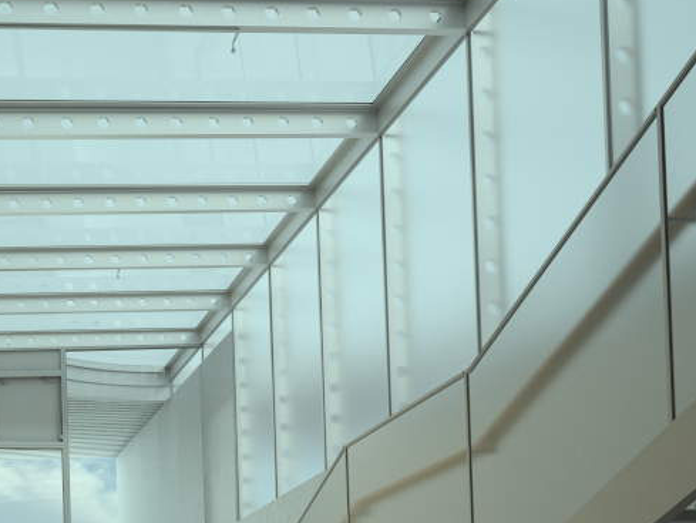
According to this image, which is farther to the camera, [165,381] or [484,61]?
[165,381]

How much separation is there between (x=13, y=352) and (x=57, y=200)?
5125 mm

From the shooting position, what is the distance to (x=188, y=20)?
8993 mm

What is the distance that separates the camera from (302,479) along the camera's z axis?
12561 millimetres

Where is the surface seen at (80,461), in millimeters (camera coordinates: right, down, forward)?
(-3566, 2517, 16188)

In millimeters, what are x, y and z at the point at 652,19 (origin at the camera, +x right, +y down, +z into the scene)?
(1575, -1175, 7408)

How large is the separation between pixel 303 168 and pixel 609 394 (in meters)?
8.24

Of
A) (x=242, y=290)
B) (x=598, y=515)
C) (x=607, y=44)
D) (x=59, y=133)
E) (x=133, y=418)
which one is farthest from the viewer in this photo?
(x=133, y=418)

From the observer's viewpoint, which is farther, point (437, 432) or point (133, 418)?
point (133, 418)

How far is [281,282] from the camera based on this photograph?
13768 millimetres

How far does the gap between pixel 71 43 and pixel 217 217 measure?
13.2 ft

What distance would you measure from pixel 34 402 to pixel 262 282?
13.1 ft

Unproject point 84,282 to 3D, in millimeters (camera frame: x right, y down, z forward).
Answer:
(-3093, 197, 14764)

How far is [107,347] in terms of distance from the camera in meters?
16.8

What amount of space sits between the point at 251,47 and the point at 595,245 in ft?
19.1

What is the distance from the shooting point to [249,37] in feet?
32.0

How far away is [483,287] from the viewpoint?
354 inches

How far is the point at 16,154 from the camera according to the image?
11.1m

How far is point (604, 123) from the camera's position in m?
7.74

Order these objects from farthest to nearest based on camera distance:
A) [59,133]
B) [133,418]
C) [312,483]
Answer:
[133,418], [312,483], [59,133]

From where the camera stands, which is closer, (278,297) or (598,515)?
(598,515)

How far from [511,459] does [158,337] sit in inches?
516

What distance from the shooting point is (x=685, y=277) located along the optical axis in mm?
3972
